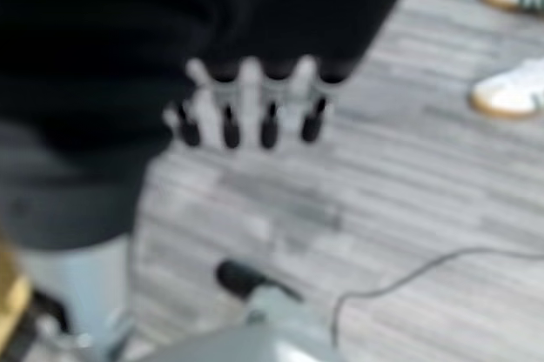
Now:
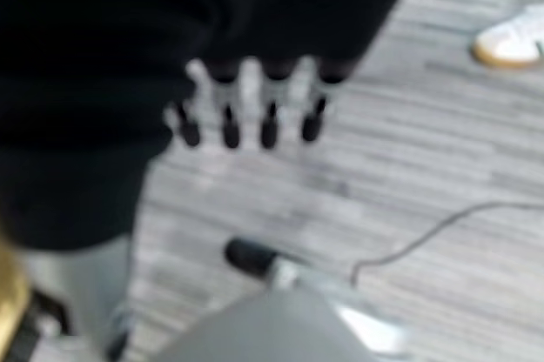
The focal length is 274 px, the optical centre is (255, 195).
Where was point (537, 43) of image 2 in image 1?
[533, 95]
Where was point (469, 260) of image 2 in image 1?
[454, 302]
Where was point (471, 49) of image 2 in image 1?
[468, 97]
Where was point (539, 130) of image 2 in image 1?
[532, 178]
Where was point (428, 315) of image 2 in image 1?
[410, 354]
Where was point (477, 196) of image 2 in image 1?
[466, 239]
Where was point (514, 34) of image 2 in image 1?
[511, 85]
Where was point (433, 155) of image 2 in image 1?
[425, 195]
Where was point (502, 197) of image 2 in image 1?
[491, 242]
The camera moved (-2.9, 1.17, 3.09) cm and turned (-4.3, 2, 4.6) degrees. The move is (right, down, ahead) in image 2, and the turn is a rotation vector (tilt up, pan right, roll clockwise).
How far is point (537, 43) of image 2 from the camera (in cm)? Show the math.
In image 1: (533, 95)
Lens distortion: too large to triangulate
Depth ≈ 60.1 cm
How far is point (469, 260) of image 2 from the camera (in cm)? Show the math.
In image 1: (454, 302)
Lens distortion: small
With the camera's turn undone = (454, 302) rotated by (4.3, -2, -4.6) degrees = (442, 262)
Parallax in x = 442 - 469 = -27 px
Pixels from centre = 442 - 255 = 187 px
Depth = (focal length · move right - pixels from centre · move ahead) / parallax = (274 · (-2.9) - 187 · 3.09) / (-27) = (-794.6 - 577.83) / (-27) = -1372.43 / (-27) = 50.8 cm
